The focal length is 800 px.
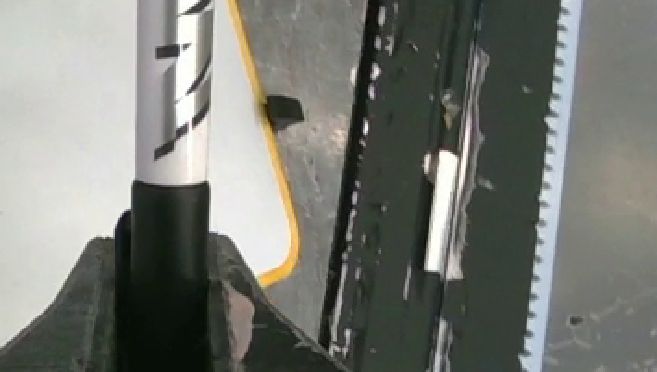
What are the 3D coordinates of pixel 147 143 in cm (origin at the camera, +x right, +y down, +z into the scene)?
(-2.4, -0.6, 10.4)

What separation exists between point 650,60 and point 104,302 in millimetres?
495

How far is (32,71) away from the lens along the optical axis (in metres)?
0.28

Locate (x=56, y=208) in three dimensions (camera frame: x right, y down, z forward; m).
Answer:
(-0.099, 0.008, 0.281)

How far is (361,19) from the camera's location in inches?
18.64

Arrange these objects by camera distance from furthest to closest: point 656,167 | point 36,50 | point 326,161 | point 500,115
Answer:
point 656,167, point 500,115, point 326,161, point 36,50

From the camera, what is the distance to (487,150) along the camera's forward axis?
0.49 m

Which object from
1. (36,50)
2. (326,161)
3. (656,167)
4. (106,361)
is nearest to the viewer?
(106,361)

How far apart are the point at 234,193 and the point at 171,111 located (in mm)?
280

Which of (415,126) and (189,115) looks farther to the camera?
(415,126)

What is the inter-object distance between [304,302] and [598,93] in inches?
8.85

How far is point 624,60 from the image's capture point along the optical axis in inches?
20.89

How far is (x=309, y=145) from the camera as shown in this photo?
45.5 centimetres

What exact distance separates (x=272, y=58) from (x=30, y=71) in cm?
18.7

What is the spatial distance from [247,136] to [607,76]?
24.5 centimetres

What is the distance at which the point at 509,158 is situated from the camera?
495 millimetres

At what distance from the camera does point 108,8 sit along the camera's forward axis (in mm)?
333

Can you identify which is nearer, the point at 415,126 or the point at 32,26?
the point at 32,26

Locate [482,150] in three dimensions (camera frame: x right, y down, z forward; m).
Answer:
(0.086, -0.021, 0.489)

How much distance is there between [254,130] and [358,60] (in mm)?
95

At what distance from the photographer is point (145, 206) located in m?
0.11

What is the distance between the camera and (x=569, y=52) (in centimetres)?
51.7

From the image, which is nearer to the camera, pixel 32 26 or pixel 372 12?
pixel 32 26
